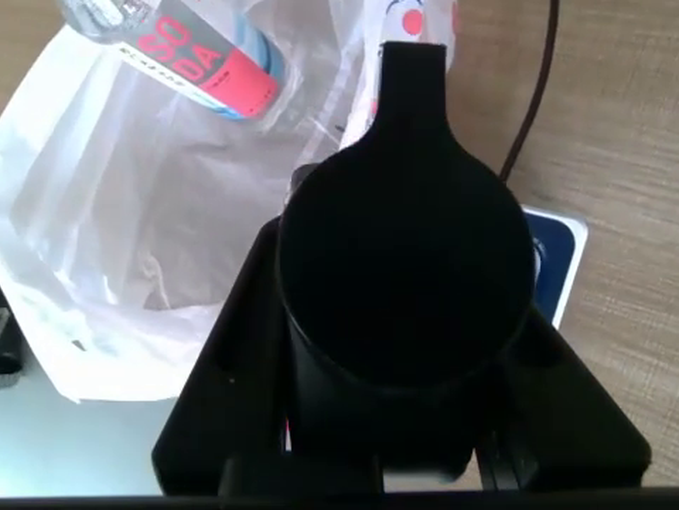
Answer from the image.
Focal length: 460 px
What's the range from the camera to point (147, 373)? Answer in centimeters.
Estimated at 28.6cm.
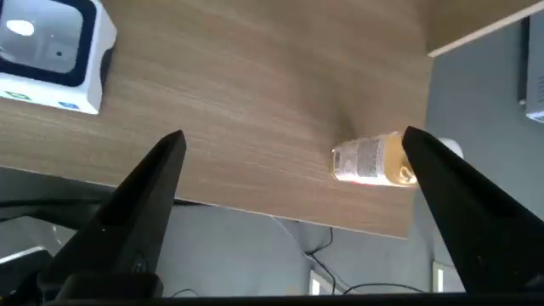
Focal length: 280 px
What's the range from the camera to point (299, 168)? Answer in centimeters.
Estimated at 42.4cm.
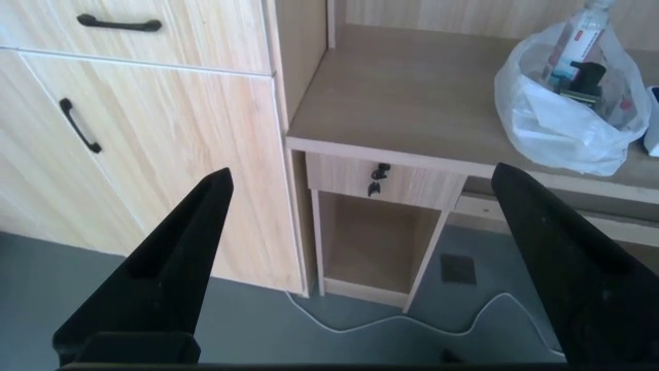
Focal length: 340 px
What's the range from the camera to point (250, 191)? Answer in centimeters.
Estimated at 63.5cm.
